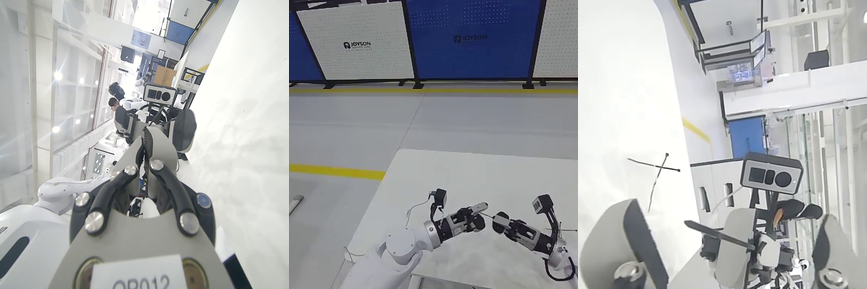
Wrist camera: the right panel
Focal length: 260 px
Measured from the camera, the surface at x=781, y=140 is 4768 mm away.
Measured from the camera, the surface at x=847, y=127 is 4268 mm away.
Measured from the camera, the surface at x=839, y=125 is 4415 mm away.
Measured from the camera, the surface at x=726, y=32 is 3810 mm away.
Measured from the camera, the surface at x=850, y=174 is 4299 mm away.
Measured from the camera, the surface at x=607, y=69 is 385 mm away.
